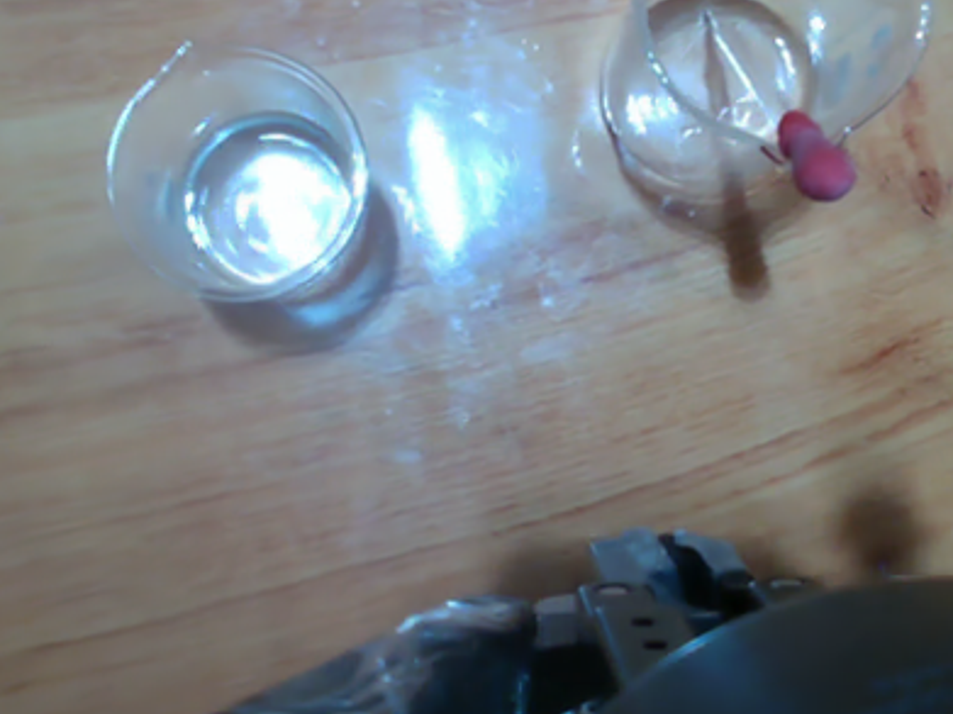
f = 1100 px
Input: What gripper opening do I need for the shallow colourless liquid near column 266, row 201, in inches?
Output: ~2.4 in
